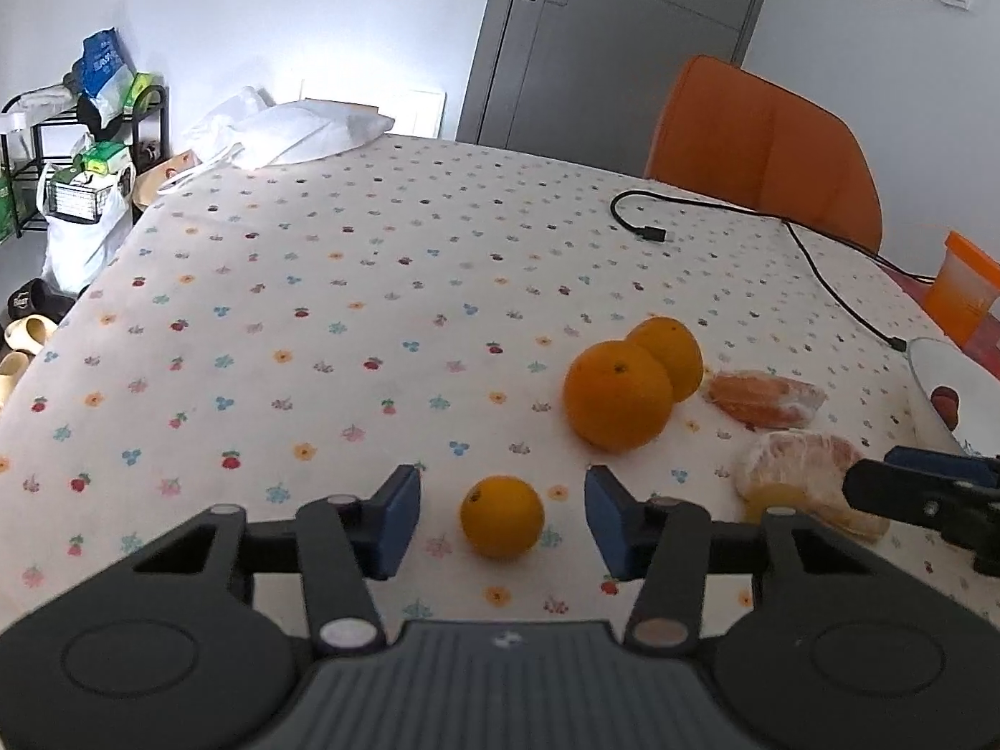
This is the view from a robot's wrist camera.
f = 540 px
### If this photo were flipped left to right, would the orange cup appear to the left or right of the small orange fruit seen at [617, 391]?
left

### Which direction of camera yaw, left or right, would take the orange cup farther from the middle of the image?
left

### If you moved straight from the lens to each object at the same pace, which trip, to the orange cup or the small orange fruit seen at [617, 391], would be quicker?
the small orange fruit

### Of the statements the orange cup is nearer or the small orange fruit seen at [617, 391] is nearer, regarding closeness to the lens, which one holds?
the small orange fruit is nearer

